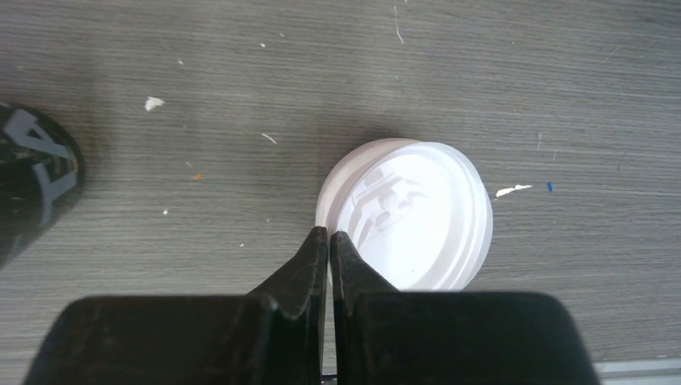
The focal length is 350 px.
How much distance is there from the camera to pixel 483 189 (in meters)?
0.171

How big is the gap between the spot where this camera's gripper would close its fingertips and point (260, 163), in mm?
81

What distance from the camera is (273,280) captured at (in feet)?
0.300

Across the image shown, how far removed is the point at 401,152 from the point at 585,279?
0.723ft

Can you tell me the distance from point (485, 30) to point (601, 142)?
118 millimetres

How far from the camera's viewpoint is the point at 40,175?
14.1 centimetres

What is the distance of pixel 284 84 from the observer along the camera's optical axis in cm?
19.6

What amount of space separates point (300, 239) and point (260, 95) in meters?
0.092

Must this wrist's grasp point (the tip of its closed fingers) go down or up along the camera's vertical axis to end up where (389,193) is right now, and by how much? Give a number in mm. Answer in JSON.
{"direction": "up", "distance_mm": 20}

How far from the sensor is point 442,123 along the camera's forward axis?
21.7cm

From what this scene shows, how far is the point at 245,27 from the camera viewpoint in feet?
0.606

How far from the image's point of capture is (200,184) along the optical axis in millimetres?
206

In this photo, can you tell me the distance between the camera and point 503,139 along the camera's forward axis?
22.7 cm

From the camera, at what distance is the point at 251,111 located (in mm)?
198

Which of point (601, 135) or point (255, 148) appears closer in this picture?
point (255, 148)

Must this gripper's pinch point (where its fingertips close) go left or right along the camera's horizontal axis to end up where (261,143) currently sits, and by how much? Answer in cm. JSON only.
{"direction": "left", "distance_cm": 4.1}

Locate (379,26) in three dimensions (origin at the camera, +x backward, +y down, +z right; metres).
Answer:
(-0.195, -0.096, 0.024)

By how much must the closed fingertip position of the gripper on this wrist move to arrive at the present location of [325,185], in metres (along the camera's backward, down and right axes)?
(-0.060, -0.025, -0.004)

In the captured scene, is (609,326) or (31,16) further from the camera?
(609,326)

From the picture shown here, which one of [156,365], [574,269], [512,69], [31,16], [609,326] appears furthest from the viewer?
[609,326]

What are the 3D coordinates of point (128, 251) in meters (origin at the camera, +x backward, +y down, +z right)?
(-0.210, 0.033, -0.127)

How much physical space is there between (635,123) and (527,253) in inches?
4.57

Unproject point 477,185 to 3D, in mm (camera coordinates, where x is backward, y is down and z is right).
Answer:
(-168, -5, 69)

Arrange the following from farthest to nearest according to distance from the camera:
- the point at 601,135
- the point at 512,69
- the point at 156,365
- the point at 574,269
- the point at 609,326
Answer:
the point at 609,326, the point at 574,269, the point at 601,135, the point at 512,69, the point at 156,365

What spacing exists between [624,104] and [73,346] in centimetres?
30.8

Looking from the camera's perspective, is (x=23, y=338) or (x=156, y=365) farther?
(x=23, y=338)

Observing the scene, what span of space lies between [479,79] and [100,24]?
0.212 m
